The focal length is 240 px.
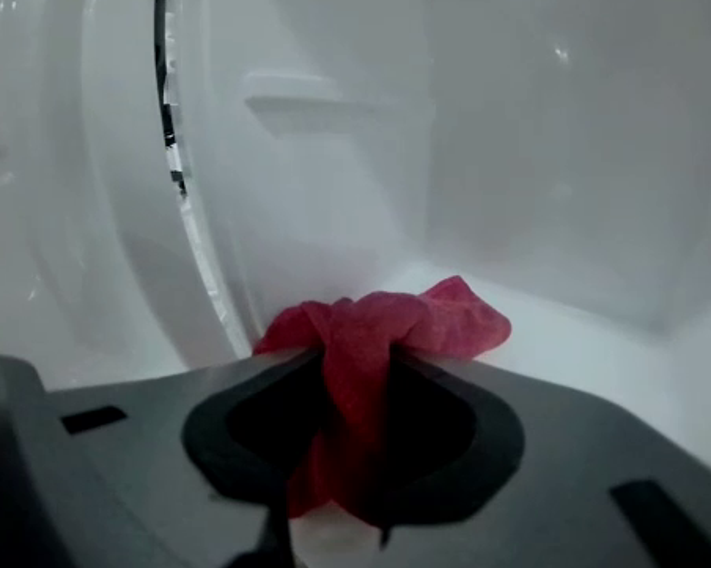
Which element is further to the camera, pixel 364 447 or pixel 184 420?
pixel 364 447

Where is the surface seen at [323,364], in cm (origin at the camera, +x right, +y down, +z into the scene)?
(-1.3, 3.3, 9.8)

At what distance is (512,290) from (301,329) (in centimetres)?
16.1

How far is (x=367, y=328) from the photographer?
0.103m

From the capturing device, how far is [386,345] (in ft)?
0.331

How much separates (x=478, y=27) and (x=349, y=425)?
9.66 inches

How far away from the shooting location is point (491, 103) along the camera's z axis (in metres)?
0.119

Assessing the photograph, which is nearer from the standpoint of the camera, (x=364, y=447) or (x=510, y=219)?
(x=364, y=447)

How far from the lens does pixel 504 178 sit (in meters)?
0.140

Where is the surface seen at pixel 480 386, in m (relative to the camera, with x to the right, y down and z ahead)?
(0.038, 0.033, 0.068)

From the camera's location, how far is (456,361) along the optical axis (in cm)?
8.6

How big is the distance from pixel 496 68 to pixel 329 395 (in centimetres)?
21.5

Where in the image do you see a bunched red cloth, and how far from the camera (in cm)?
(384, 328), 10.4 cm

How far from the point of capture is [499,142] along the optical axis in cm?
13.0

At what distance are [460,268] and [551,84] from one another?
155 mm

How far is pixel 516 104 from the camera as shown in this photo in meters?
0.110

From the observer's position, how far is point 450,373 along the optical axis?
0.077 metres
